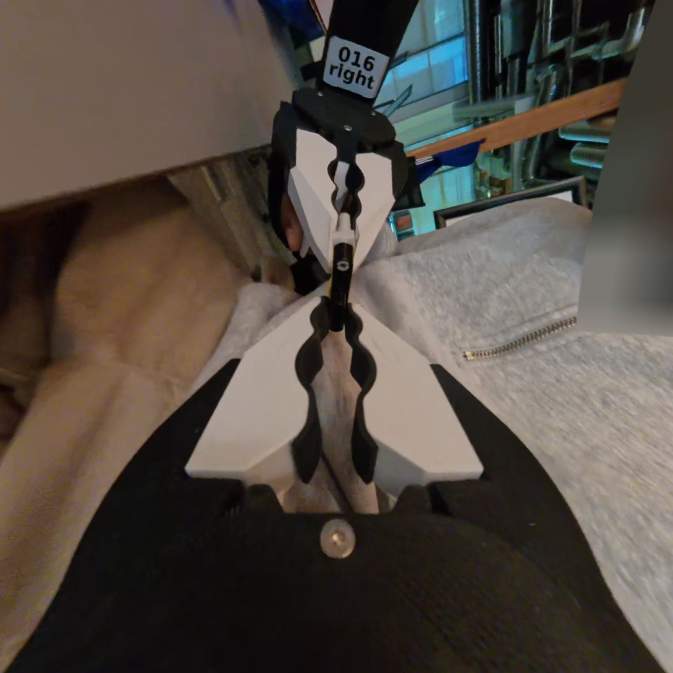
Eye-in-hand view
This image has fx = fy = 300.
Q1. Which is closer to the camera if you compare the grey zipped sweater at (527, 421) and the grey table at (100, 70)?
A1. The grey table

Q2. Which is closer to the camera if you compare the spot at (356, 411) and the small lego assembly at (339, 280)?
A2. The spot at (356, 411)

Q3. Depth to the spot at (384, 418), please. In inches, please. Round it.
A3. 3 inches

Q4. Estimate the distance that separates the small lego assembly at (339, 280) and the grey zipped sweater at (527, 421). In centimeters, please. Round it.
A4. 13 centimeters

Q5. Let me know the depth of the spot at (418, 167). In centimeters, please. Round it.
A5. 242 centimeters

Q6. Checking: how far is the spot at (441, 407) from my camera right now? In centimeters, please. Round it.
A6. 8 centimeters

